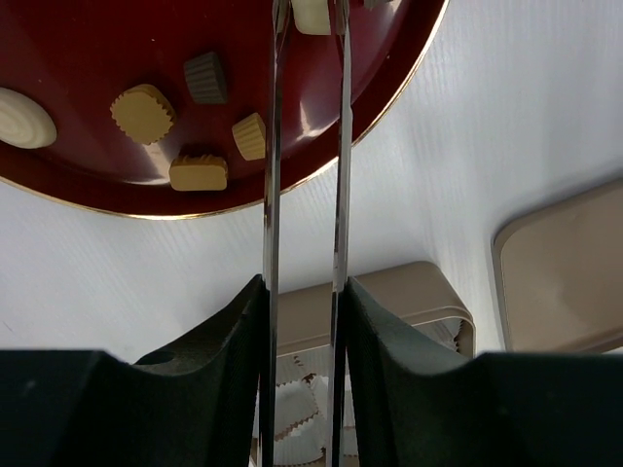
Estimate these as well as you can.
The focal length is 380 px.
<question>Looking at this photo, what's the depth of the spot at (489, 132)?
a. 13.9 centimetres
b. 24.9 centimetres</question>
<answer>b</answer>
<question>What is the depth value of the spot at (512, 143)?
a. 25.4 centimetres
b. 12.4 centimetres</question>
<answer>a</answer>
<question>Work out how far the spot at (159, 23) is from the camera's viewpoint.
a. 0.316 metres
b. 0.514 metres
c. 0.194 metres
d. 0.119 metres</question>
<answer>c</answer>
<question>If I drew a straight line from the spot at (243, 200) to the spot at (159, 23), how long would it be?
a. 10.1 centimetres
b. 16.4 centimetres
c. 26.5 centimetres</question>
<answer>a</answer>
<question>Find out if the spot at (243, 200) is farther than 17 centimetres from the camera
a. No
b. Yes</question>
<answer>b</answer>
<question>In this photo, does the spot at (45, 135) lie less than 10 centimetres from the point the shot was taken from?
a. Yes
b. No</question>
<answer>b</answer>
